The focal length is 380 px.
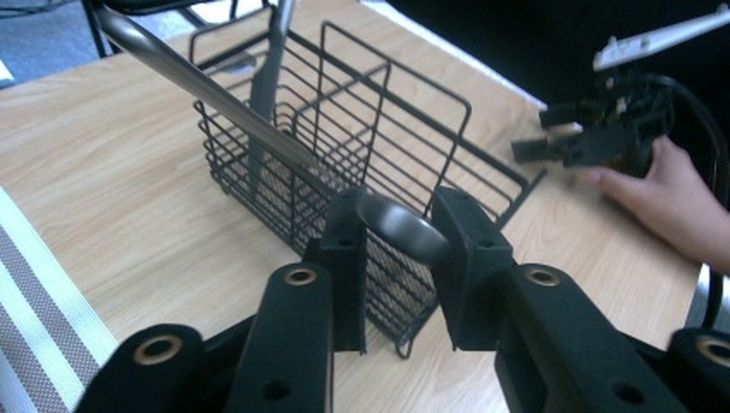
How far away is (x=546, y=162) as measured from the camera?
0.413 metres

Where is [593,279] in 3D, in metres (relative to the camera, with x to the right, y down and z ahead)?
(0.200, 0.064, 0.326)

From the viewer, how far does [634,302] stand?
31.7cm

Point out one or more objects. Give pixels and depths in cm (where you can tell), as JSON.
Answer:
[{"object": "metal utensil", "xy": [207, 85], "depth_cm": 11.2}, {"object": "black wire caddy", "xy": [414, 147]}]

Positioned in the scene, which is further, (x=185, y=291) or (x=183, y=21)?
(x=183, y=21)

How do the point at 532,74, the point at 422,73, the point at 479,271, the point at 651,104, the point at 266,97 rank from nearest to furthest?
the point at 479,271 < the point at 266,97 < the point at 651,104 < the point at 422,73 < the point at 532,74

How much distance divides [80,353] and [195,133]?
0.690 feet

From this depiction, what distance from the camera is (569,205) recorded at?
0.376 meters

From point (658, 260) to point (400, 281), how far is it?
0.833 ft

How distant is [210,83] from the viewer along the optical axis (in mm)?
113

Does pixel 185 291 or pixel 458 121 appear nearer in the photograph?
pixel 185 291

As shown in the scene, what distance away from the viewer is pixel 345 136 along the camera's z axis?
1.279 feet

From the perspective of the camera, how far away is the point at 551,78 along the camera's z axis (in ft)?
3.862

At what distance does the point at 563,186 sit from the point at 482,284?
36.4cm

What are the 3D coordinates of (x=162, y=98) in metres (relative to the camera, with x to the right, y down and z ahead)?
(-0.211, -0.112, 0.387)

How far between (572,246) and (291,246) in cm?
25.5

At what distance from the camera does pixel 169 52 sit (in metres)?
0.094

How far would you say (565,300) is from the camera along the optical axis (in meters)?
0.066
